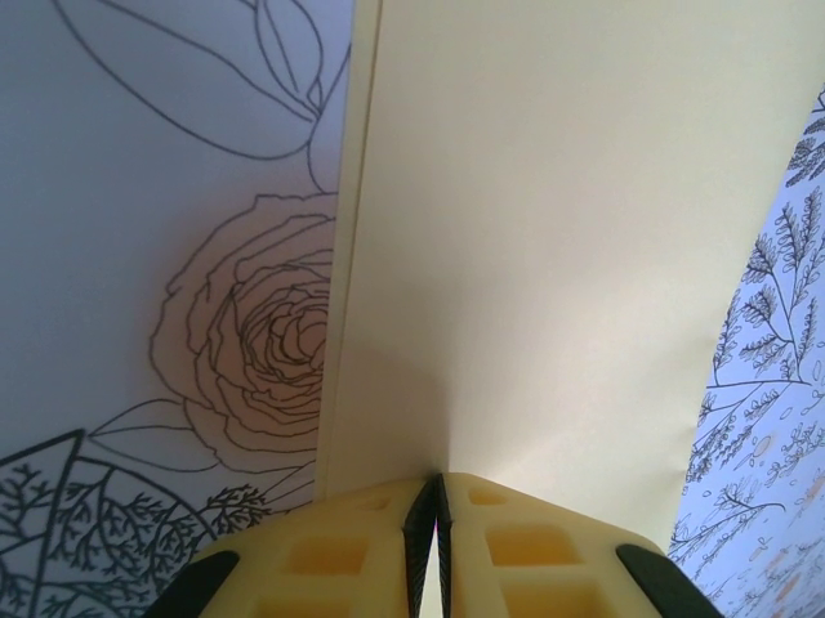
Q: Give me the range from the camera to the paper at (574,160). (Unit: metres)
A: Approximately 0.076 metres
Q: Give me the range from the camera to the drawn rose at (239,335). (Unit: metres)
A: Approximately 0.062 metres
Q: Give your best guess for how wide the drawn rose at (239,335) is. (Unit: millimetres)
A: Approximately 20 millimetres
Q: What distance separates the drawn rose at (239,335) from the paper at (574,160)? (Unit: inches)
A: Approximately 2.1 inches
